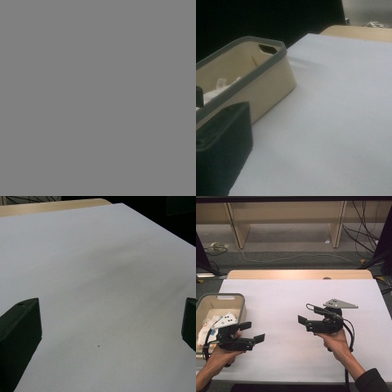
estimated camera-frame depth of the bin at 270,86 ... 0.381 m
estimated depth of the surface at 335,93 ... 0.370 m
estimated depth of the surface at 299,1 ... 1.186 m
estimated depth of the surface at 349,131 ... 0.294 m
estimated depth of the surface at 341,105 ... 0.340 m
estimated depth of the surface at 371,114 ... 0.303 m
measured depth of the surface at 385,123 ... 0.280 m
